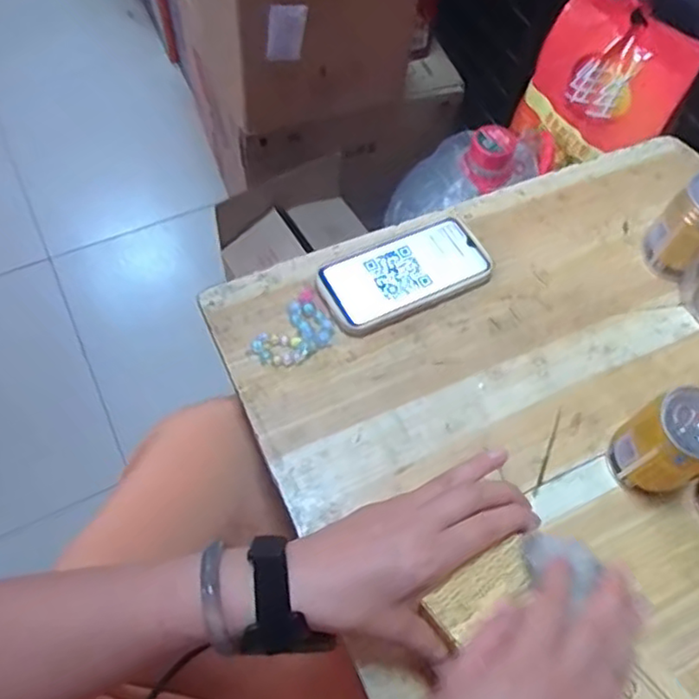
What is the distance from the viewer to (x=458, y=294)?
63.0cm

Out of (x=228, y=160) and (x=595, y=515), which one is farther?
(x=228, y=160)

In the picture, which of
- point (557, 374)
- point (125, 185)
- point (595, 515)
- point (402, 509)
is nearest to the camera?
point (402, 509)

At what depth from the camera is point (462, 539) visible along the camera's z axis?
0.406 metres

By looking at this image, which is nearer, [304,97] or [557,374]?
[557,374]

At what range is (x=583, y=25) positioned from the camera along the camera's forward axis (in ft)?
2.866

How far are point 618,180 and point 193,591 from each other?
62.8 cm

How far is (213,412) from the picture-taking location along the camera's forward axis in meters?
0.626

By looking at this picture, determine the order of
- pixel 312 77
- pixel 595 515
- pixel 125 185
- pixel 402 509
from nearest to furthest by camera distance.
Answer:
pixel 402 509
pixel 595 515
pixel 312 77
pixel 125 185

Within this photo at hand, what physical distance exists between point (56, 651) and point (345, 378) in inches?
12.01

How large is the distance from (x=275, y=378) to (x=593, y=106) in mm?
625

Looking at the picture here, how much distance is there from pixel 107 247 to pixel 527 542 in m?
1.103

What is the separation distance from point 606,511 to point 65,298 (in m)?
1.072

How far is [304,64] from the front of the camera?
3.030ft

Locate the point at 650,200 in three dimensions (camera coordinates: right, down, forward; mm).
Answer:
(329, -163, 713)

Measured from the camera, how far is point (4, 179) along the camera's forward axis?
1.632 m

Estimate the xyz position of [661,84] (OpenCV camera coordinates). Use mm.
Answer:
(392, -333, 820)

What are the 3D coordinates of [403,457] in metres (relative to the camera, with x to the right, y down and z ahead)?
(0.045, 0.091, 0.549)

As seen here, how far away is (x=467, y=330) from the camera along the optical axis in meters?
0.617

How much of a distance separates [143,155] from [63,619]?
5.228 ft

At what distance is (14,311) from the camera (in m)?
1.237

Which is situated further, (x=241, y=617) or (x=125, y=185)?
(x=125, y=185)

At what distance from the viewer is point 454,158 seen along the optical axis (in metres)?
0.973
